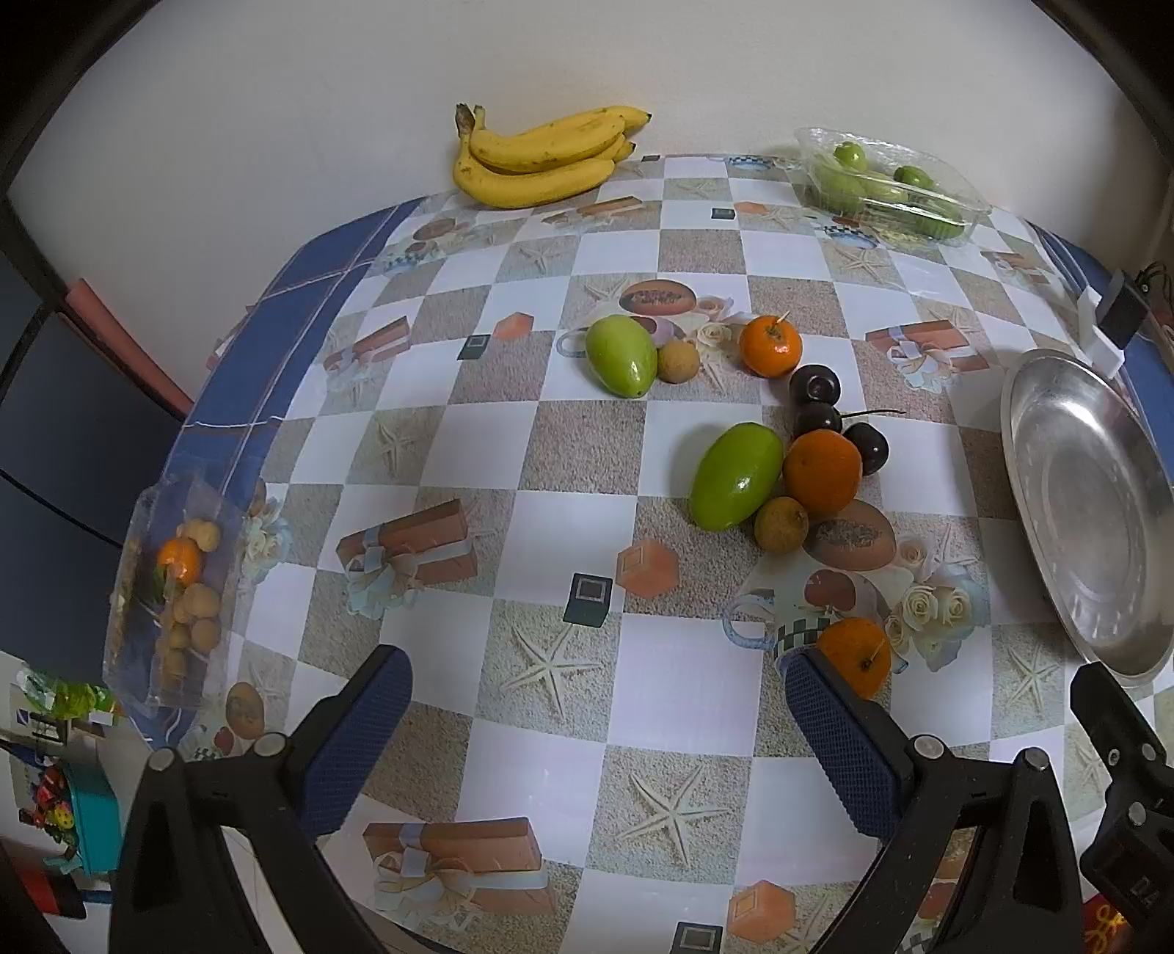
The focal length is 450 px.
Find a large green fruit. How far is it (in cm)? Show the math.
Location: (735, 478)
Edge pixels: (701, 460), (768, 496)
Apparent size = √((768 - 701)² + (496 - 460)²) = 76 px
True size ≈ 3.5 cm
Depth = focal length × true size / apparent size = 450 × 3.5 / 76 = 20.7 cm
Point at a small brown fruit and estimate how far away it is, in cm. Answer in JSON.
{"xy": [679, 362], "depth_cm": 23.8}
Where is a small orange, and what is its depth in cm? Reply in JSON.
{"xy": [772, 346], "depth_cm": 22.1}
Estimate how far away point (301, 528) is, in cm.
27.0
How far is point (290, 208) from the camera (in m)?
0.461
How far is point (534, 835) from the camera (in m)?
0.168
